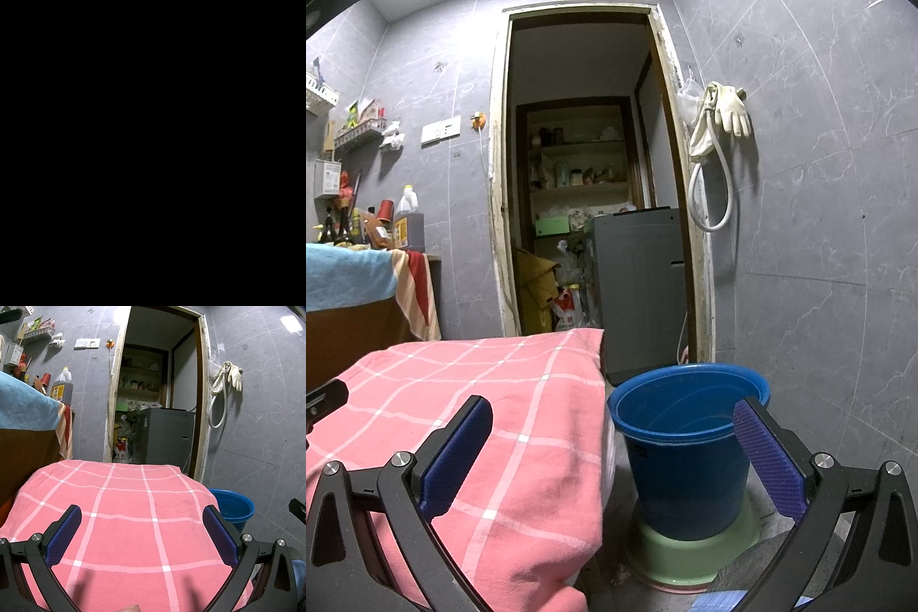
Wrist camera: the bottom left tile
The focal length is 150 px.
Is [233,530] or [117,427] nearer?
[233,530]

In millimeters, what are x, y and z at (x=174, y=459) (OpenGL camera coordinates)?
(215, -5, -1450)

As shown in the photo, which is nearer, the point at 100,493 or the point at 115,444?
the point at 100,493

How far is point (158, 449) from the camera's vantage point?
4.493 ft

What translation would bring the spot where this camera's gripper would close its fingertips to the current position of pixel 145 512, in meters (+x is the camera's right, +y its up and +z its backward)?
(-0.001, -0.058, -0.121)

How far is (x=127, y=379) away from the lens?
1980mm

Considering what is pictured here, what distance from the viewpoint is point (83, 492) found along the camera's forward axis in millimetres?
277

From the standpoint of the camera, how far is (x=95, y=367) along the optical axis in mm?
741

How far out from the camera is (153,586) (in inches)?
4.38

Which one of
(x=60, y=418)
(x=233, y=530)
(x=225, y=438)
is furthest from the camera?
(x=225, y=438)

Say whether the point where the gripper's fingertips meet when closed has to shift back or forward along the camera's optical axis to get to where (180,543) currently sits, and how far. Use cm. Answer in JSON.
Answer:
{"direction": "forward", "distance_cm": 5.6}

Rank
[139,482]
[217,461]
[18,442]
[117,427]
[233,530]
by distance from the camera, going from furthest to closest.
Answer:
[117,427]
[217,461]
[139,482]
[18,442]
[233,530]

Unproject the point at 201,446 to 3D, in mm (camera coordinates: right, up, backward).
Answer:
(386, 98, -1112)

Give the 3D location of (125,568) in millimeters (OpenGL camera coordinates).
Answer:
(-29, -128, -131)

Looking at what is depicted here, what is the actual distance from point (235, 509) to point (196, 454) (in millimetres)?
661

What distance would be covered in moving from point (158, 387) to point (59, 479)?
221.2 centimetres

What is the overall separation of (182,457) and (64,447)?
114.5 centimetres

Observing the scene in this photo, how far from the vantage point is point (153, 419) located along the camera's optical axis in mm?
1289

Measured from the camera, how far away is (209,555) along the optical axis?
16.4 centimetres

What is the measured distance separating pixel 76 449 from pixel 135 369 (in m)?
1.816

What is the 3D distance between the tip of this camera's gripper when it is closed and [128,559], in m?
0.088

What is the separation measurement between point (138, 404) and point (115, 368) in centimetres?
134.7

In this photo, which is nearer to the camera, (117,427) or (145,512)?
(145,512)

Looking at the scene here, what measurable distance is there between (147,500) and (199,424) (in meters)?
0.981

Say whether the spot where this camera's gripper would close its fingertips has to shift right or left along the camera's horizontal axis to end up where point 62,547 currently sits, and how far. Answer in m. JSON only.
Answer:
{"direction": "left", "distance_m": 0.043}

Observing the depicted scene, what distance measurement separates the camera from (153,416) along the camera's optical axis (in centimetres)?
128.4

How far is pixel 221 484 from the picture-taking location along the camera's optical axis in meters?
1.028
